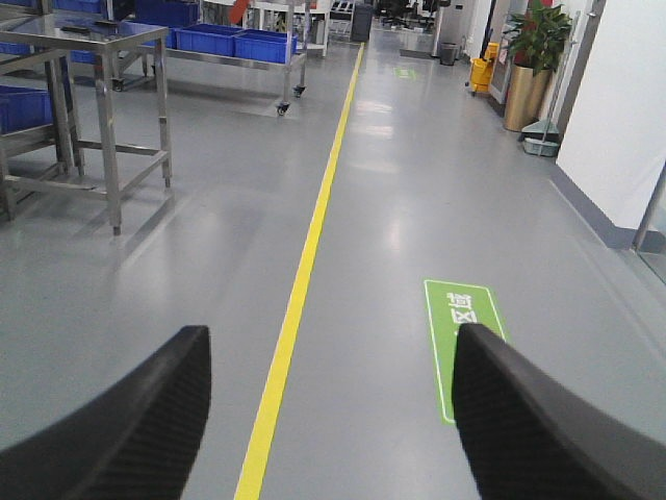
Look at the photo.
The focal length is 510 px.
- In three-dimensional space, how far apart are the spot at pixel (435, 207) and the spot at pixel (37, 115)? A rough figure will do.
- Roughly 2.1 metres.
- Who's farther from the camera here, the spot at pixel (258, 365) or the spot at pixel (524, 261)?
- The spot at pixel (524, 261).
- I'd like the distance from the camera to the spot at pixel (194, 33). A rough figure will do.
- Roughly 4.1 metres.
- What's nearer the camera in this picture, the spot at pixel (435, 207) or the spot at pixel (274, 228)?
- The spot at pixel (274, 228).
